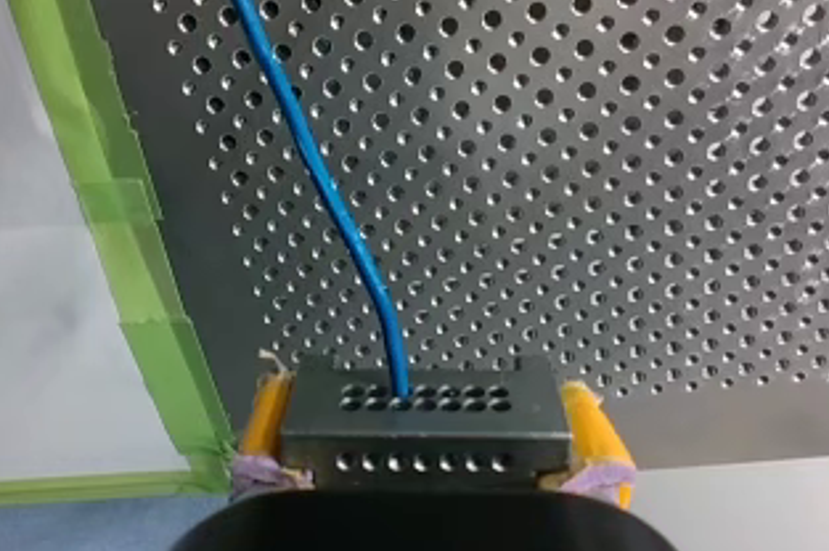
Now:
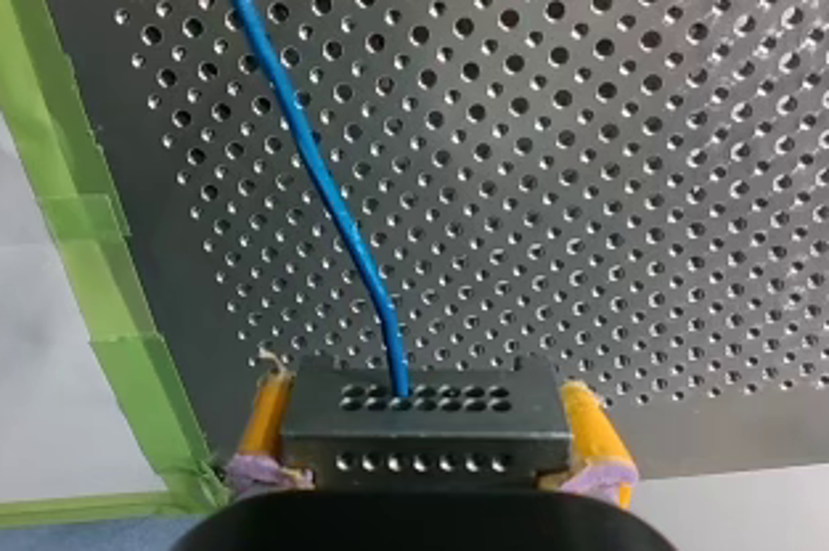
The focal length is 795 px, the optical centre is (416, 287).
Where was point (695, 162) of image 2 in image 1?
[714, 156]
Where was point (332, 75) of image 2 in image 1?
[362, 64]
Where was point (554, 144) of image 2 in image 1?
[577, 135]
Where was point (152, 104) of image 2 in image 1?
[186, 91]
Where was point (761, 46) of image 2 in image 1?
[782, 42]
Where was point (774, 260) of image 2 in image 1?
[790, 254]
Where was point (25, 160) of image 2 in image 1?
[61, 143]
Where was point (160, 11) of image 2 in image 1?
[197, 0]
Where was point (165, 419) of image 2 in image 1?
[189, 400]
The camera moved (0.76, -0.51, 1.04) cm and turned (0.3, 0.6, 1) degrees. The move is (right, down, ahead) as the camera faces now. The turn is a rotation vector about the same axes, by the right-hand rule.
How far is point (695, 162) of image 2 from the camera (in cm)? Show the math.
Match in image 1: (714, 156)
Lens distortion: small
Without the rotation = (714, 156) rotated by (-0.3, -0.6, -1) degrees = (702, 156)
Parallax in x = 702 - 695 = 7 px, too small to triangulate
Depth by eye ≈ 38.8 cm
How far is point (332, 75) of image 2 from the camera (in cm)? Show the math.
Match in image 1: (362, 64)
Lens distortion: small
Without the rotation = (362, 64) rotated by (-0.3, -0.6, -1) degrees = (350, 69)
Parallax in x = 350 - 332 = 18 px
Pixels from centre = 350 - 416 = -66 px
Depth = (focal length × move right - pixels from centre × move ahead) / parallax = (795 × 0.76 - (-66) × 1.04) / 18 = (604.2 - (-68.64)) / 18 = 672.84 / 18 = 37.4 cm
